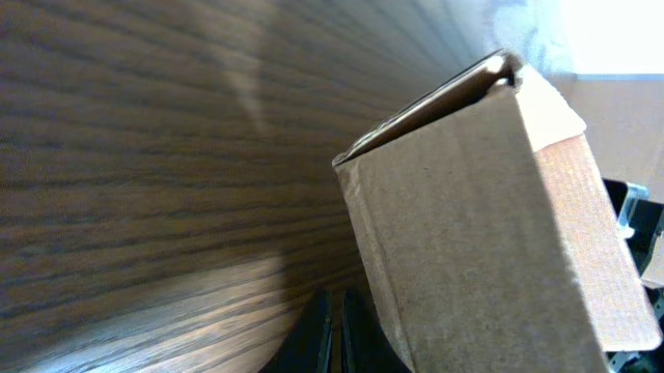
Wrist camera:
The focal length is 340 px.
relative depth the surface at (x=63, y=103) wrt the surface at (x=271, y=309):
-58 mm
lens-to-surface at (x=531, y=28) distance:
339 mm
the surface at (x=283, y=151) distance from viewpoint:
110 mm
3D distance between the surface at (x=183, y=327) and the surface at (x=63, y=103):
64 mm
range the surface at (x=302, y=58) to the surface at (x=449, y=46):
122 mm
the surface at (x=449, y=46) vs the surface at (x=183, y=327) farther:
the surface at (x=449, y=46)
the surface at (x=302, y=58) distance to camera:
108 mm
